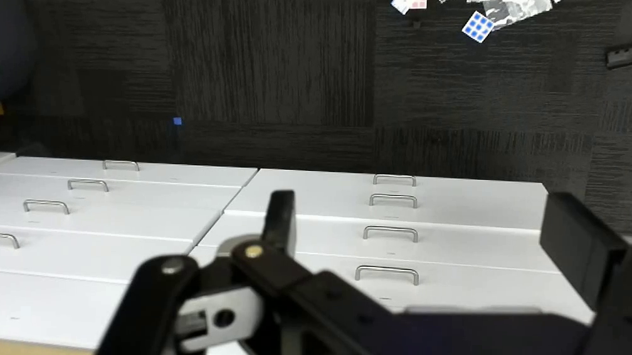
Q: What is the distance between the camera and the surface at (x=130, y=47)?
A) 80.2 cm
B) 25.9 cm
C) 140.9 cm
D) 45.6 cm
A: C
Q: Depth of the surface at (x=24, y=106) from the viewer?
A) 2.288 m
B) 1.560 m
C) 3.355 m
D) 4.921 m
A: B
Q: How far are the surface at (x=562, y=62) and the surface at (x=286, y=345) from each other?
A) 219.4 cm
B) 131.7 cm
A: B
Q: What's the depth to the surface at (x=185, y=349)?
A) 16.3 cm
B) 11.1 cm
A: B
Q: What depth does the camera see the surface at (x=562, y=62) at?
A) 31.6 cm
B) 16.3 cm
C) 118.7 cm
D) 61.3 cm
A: C
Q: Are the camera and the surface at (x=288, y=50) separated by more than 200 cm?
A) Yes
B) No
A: B
